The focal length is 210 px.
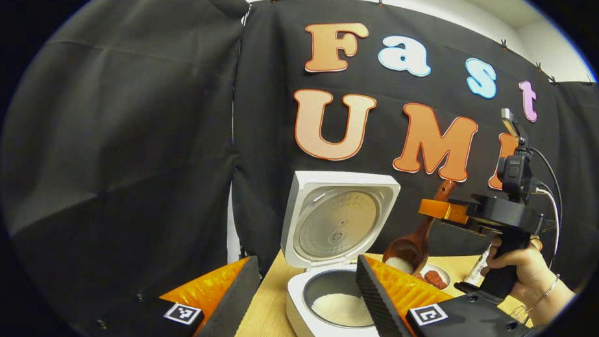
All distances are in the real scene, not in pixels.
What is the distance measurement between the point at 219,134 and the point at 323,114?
1.373 ft

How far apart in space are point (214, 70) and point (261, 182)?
0.579 m

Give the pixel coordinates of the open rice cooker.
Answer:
[337,303]

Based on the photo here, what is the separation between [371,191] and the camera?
0.362 meters

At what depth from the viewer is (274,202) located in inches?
37.23

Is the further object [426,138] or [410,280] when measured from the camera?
[426,138]

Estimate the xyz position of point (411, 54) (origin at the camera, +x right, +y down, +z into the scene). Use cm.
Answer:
(45.0, -54.0, 64.0)

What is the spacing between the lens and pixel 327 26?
68.7 cm

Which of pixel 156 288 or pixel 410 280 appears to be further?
pixel 156 288

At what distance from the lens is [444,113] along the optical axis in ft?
2.147

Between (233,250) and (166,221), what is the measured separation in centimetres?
55.0

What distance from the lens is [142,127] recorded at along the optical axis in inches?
16.72

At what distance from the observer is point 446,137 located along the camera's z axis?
0.669 metres

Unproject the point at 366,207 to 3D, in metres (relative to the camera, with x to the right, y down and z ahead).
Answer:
(0.129, 0.085, 0.379)

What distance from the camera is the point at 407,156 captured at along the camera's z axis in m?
0.727

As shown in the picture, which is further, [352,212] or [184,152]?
[184,152]

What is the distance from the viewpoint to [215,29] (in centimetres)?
57.7

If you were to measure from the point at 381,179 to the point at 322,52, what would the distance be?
66.3 cm
